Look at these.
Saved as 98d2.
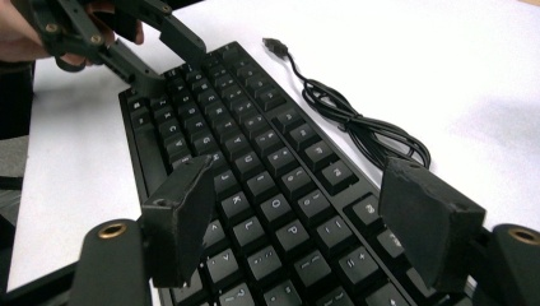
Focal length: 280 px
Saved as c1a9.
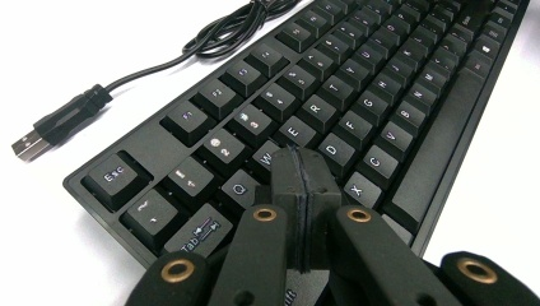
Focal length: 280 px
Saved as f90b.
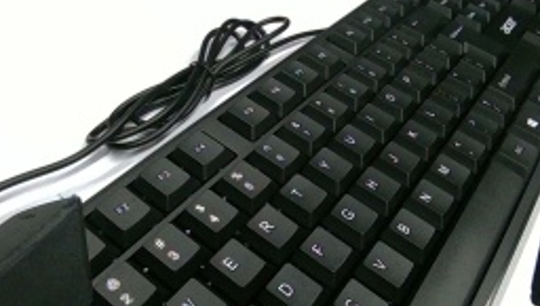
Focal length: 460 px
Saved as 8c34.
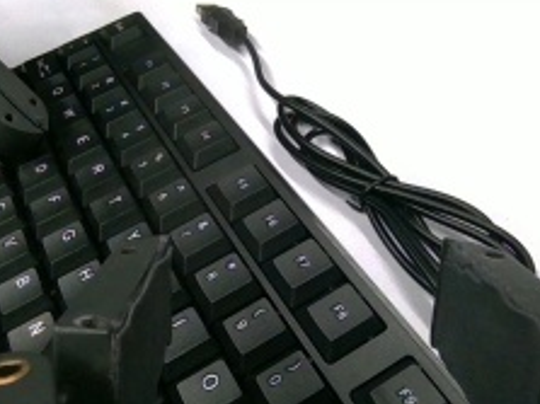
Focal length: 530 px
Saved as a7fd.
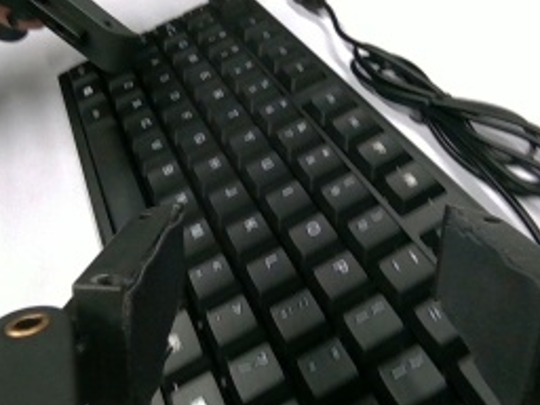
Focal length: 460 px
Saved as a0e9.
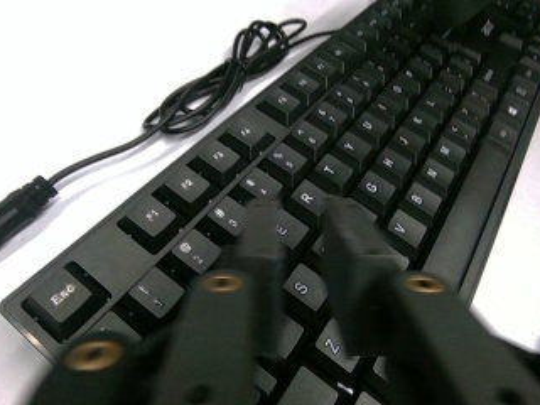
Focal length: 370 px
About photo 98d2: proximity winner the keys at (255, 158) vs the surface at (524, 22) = keys at (255, 158)
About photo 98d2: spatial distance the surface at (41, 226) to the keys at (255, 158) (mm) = 163
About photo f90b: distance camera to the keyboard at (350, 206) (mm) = 166
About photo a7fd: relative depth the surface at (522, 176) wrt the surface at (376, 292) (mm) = 37
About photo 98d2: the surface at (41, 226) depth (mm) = 197
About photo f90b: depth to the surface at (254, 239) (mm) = 153
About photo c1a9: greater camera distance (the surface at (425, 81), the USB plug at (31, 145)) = surface at (425, 81)
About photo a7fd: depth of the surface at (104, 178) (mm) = 210
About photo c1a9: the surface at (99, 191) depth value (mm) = 103
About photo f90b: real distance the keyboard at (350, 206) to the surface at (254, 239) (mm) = 39
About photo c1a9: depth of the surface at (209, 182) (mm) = 109
